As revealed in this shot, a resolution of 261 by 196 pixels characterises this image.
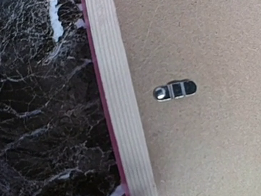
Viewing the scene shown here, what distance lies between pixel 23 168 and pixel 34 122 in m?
0.026

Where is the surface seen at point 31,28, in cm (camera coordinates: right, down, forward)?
(-5.5, -3.8, 12.6)

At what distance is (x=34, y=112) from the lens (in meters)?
0.126

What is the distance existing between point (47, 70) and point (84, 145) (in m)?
0.045

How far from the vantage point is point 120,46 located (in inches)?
5.11

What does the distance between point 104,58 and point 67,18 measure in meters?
0.032

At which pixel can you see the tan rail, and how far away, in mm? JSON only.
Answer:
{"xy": [116, 91], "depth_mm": 128}

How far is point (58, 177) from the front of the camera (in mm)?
127

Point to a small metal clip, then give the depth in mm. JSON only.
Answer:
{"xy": [175, 90], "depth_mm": 135}

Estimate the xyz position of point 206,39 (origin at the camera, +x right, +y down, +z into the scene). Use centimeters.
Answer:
(4.5, -3.5, 14.1)

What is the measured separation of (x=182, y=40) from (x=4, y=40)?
0.101m

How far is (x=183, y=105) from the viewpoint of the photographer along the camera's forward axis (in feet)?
0.447

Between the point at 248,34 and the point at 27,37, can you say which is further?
the point at 248,34

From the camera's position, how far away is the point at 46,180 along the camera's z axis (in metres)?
0.126

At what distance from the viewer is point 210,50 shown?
142 millimetres

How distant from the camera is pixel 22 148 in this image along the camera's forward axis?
0.123 meters

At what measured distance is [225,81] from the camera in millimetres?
143

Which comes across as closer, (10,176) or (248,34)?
(10,176)
